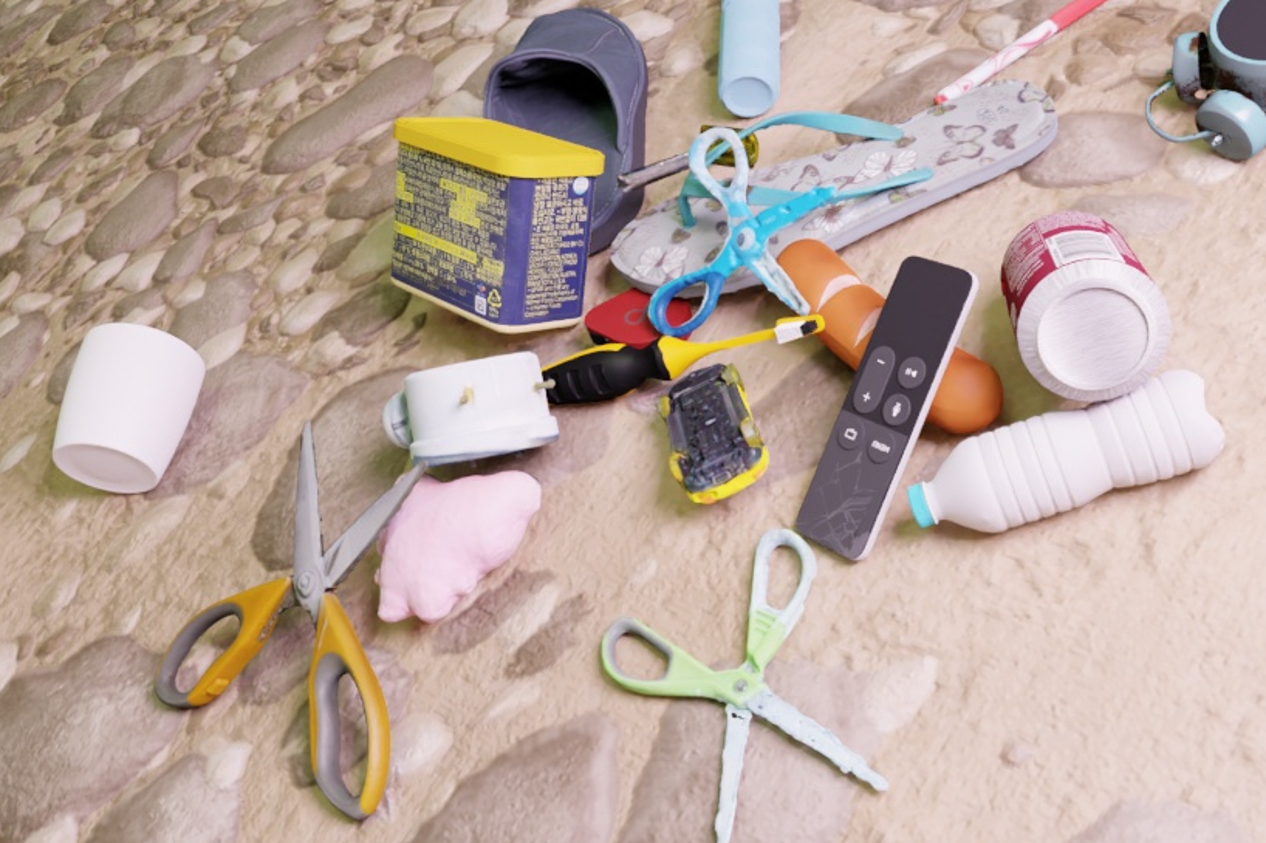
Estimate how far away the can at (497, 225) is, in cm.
86.7
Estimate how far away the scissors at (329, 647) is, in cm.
75.2
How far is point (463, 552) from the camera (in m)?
0.733
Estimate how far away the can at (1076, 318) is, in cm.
64.9
